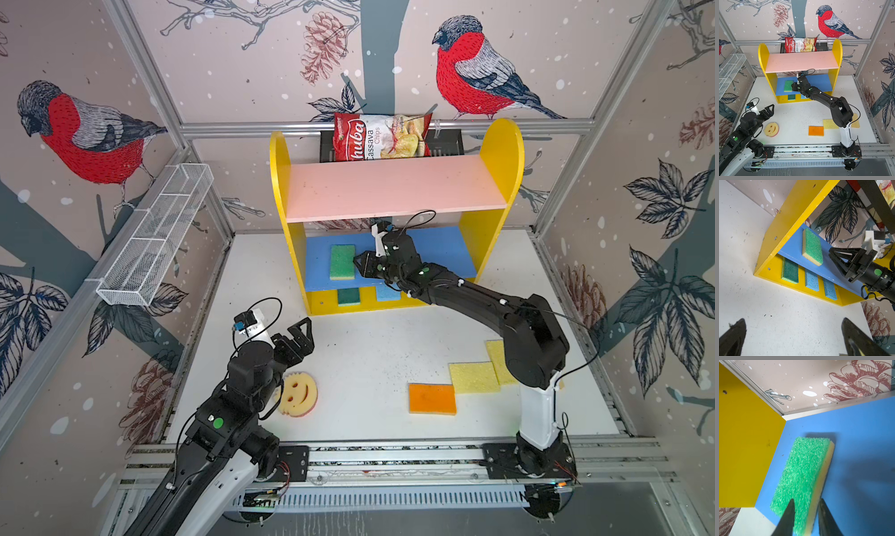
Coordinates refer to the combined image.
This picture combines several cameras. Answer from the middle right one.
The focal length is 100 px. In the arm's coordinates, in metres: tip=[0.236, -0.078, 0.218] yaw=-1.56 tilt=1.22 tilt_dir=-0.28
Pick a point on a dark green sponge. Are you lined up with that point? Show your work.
Dark green sponge: at (790, 272)
Spot straight below the gripper: (735, 337)
Offset right in the picture ≈ 0.127 m
Offset up in the picture ≈ 0.200 m
Picture right, in the arm's axes = (cos(yaw), sin(yaw)) = (cos(-1.56), sin(-1.56)) = (0.011, -1.000)
Picture up, in the arm's axes = (-sin(yaw), cos(yaw)) = (1.000, 0.011)
Move = offset right × picture right + offset up × picture up = 0.127 × (0.011, -1.000) + 0.200 × (1.000, 0.011) = (0.201, -0.125) m
Target = tip + move = (0.236, -0.078) + (0.201, -0.125) = (0.437, -0.203) m
Length of the move = √(0.201² + (-0.125)²) = 0.237 m
Lined up (within 0.02 m)? 0.237 ≥ 0.02, so no
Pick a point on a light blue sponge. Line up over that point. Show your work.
Light blue sponge: at (812, 280)
Spot straight below the gripper: (735, 337)
Offset right in the picture ≈ 0.254 m
Offset up in the picture ≈ 0.208 m
Picture right, in the arm's axes = (cos(yaw), sin(yaw)) = (cos(-1.56), sin(-1.56)) = (0.011, -1.000)
Picture up, in the arm's axes = (-sin(yaw), cos(yaw)) = (1.000, 0.011)
Move = offset right × picture right + offset up × picture up = 0.254 × (0.011, -1.000) + 0.208 × (1.000, 0.011) = (0.211, -0.252) m
Target = tip + move = (0.236, -0.078) + (0.211, -0.252) = (0.447, -0.330) m
Length of the move = √(0.211² + (-0.252)²) = 0.329 m
Already lined up (within 0.02 m)? 0.329 ≥ 0.02, so no
